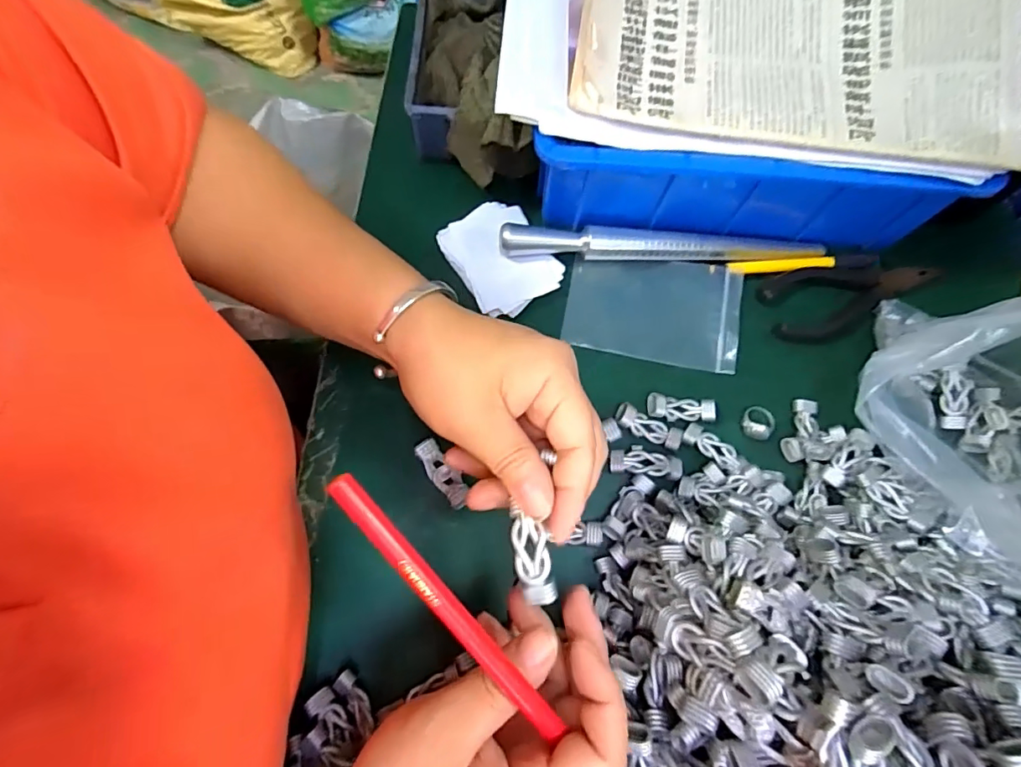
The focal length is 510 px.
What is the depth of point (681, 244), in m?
0.352
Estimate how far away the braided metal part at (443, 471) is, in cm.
31.7
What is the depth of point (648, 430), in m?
0.329
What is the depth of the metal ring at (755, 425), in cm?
33.7
